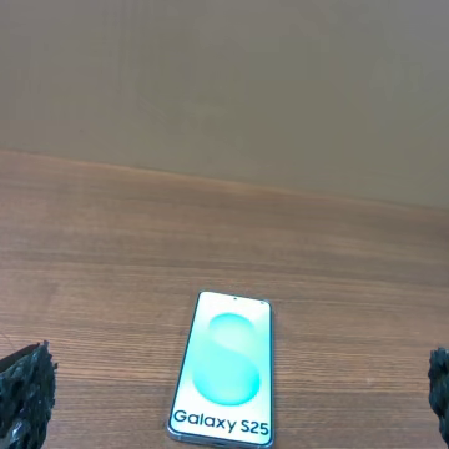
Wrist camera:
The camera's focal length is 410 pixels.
Input: Compute the distance from the fingertips to the phone @ (222, 404). Answer in cm. Leave out the unit.
Output: 20.7
